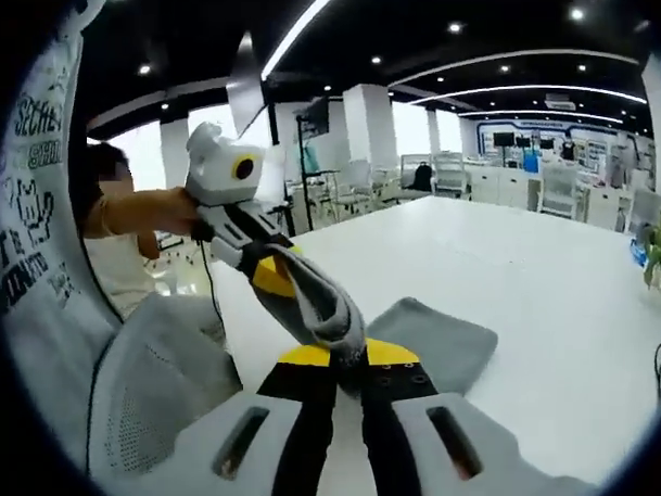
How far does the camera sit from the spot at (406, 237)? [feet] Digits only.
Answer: 2.3
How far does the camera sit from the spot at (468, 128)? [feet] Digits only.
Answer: 18.2
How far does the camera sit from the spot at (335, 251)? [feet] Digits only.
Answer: 2.3
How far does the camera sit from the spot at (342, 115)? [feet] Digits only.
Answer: 16.6
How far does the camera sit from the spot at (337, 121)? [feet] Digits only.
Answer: 16.5
